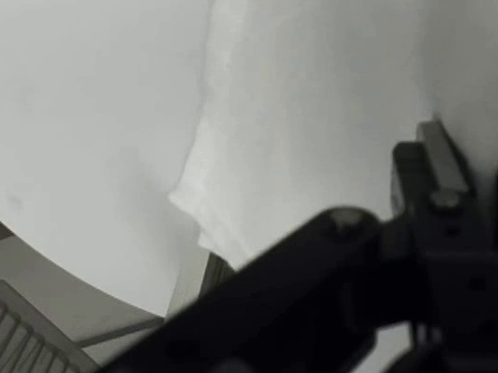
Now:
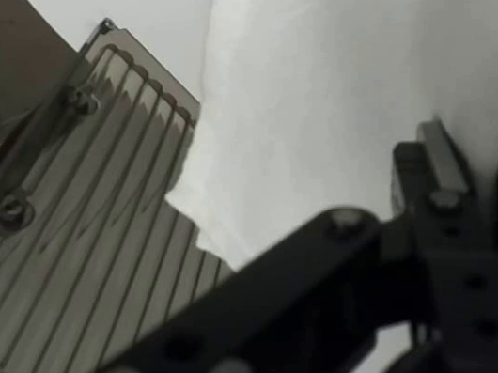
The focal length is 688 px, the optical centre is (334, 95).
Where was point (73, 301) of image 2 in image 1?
out of view
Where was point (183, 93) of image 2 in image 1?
[56, 327]
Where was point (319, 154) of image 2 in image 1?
moved
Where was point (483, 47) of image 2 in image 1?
moved
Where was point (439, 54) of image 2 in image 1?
moved
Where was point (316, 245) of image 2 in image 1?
on the gripper
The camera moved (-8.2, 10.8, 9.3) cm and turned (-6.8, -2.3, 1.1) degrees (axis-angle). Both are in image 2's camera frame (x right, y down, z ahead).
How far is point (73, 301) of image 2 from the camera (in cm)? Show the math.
In image 1: out of view, so can't triangulate
Depth: about 27.1 cm
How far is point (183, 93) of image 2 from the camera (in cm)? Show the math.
In image 1: (56, 327)
Lens distortion: small
Corrected for the turn = (56, 327) rotated by (6.8, 2.3, -1.1) degrees = (99, 241)
Shift in y = 241 - 93 = 148 px
Pixels from centre = 241 - 95 = 146 px
Depth = (focal length * move down - pixels from centre * move ahead) / shift = (688 * 10.8 - 146 * 9.3) / 148 = (7430.4 - 1357.8) / 148 = 6072.6 / 148 = 41.0 cm
